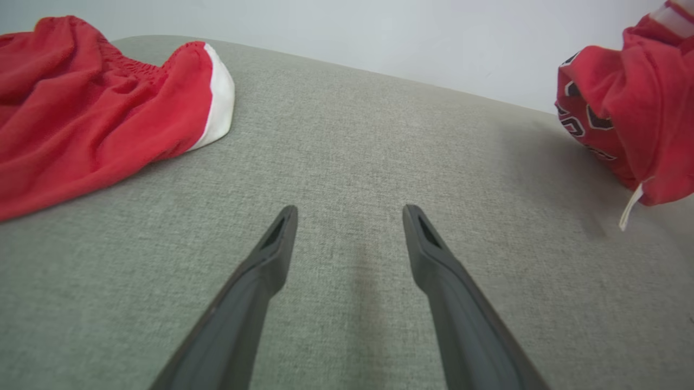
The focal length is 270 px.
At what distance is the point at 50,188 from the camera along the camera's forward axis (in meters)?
0.128

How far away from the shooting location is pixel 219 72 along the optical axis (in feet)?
0.684

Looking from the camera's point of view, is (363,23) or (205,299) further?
(363,23)

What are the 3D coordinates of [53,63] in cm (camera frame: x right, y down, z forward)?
(-19.2, -8.4, 16.5)

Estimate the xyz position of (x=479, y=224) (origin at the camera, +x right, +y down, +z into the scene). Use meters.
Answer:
(0.087, 0.023, 0.170)

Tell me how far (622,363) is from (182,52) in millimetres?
343

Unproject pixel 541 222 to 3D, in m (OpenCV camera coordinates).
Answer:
(0.139, 0.023, 0.182)

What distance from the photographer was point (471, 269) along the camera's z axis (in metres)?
0.148

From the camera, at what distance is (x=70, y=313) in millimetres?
105

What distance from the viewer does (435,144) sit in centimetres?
22.4

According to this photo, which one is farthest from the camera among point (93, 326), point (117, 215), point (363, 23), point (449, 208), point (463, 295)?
point (363, 23)

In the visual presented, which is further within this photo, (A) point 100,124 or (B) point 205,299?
(A) point 100,124

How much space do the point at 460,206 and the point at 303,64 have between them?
9.47 inches

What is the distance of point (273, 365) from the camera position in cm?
10.7

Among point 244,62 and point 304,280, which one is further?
point 244,62

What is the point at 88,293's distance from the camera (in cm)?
11.0

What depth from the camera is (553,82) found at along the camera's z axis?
0.527 m

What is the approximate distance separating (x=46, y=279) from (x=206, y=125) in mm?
110

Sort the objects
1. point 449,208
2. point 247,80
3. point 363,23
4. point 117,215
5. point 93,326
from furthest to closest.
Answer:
point 363,23
point 247,80
point 449,208
point 117,215
point 93,326

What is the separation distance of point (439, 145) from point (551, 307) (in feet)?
0.443

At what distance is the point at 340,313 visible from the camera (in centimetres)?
12.3

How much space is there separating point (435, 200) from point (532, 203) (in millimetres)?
80

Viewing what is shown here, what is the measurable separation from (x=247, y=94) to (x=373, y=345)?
0.212 meters
